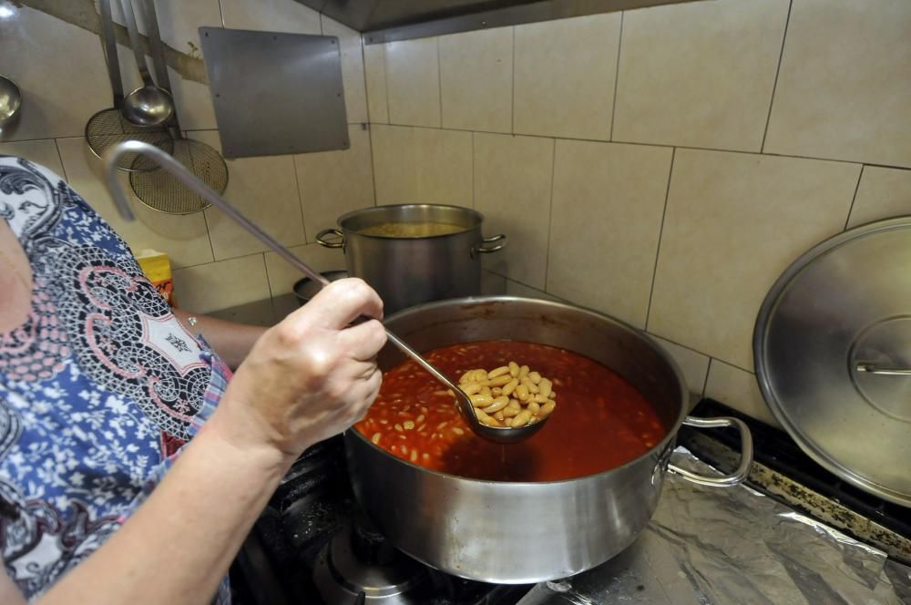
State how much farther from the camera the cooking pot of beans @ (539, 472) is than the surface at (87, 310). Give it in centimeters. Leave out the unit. 15
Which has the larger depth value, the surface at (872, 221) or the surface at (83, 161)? surface at (83, 161)
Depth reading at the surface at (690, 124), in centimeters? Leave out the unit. 80
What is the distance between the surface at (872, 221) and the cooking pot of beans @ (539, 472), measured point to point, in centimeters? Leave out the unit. 48
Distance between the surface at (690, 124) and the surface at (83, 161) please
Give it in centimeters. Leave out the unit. 104
